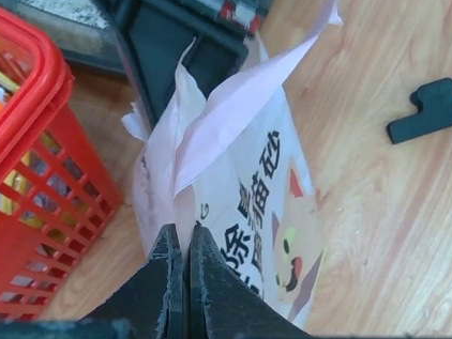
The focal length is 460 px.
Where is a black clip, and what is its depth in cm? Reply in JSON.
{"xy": [446, 110], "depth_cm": 42.1}
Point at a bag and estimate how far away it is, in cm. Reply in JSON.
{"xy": [222, 178], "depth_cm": 18.6}
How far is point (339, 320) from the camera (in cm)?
39.4
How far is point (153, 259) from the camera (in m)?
0.11
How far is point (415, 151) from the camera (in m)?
0.43
